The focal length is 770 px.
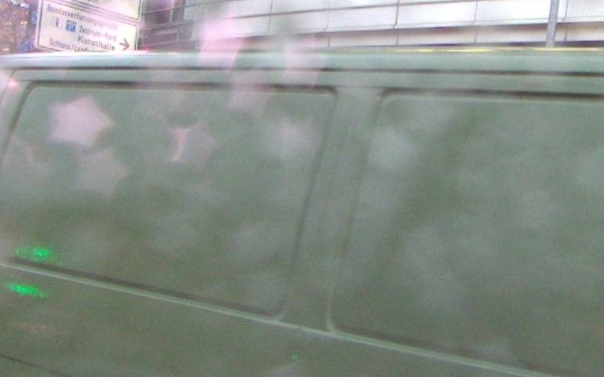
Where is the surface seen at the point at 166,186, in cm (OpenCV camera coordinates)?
(-33, 0, 193)

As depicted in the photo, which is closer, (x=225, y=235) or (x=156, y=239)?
(x=225, y=235)

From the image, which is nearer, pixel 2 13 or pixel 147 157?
pixel 147 157

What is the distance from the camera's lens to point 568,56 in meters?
1.54

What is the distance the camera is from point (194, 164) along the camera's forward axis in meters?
1.88

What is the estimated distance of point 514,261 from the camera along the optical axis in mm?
1316

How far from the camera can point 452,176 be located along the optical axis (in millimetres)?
1441

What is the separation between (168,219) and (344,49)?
0.57 meters

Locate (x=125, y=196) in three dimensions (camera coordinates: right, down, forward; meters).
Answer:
(-0.45, 0.02, 2.04)

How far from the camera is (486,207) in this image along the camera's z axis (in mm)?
1362

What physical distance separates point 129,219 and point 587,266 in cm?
115

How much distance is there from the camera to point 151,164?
202cm

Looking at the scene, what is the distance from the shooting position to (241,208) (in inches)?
65.4

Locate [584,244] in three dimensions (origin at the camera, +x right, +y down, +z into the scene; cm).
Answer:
(46, 9, 122)

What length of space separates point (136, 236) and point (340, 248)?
56cm

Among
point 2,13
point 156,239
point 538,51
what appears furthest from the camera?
point 2,13

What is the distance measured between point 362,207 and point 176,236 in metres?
0.50

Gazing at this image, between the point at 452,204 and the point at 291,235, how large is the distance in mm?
337

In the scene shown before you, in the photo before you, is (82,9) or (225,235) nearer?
(225,235)

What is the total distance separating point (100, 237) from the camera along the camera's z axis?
2.05 metres

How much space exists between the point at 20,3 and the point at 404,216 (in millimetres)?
15882

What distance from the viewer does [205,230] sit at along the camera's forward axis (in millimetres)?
1716

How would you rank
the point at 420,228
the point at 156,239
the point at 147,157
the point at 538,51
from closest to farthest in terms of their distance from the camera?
the point at 420,228
the point at 538,51
the point at 156,239
the point at 147,157
